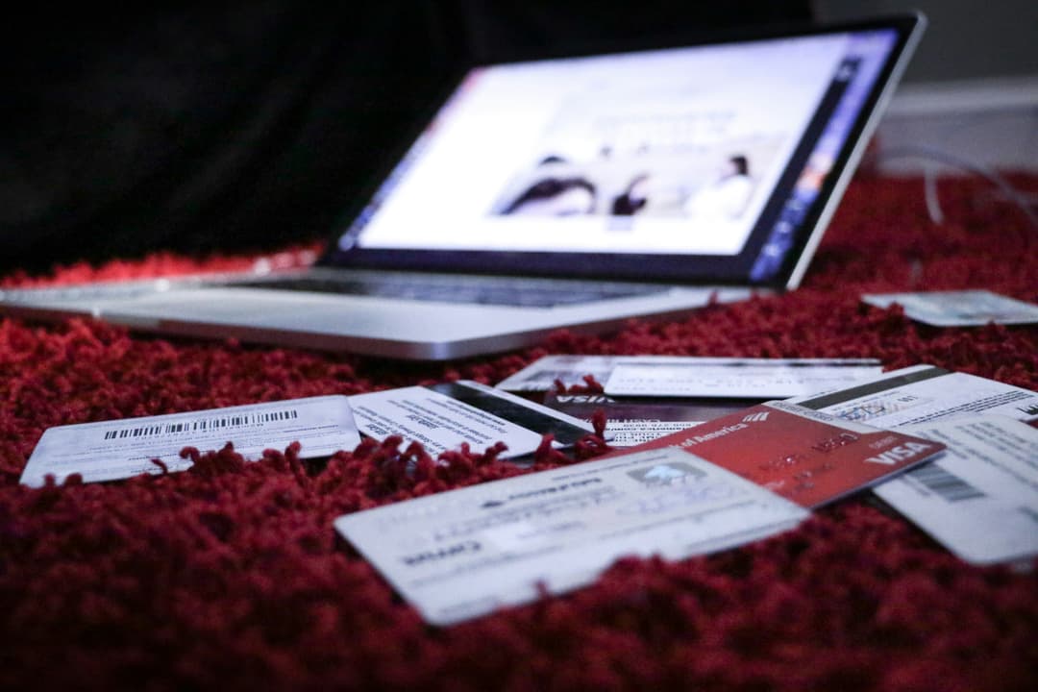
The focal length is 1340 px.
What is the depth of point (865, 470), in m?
0.299
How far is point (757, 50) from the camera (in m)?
0.508
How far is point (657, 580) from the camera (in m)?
0.267
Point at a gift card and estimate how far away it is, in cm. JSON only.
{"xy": [190, 430], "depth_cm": 34.3}
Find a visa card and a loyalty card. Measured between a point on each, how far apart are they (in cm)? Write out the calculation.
Visa card: at (801, 452), depth ≈ 30.9 cm
Loyalty card: at (559, 531), depth ≈ 28.1 cm
Offset in the image plane ≈ 5.8 cm
Depth offset = 30.9 - 28.1 = 2.8 cm
Straight-line distance = sqrt(offset in the image plane^2 + depth offset^2) = sqrt(5.8^2 + 2.8^2) = 6.4 cm
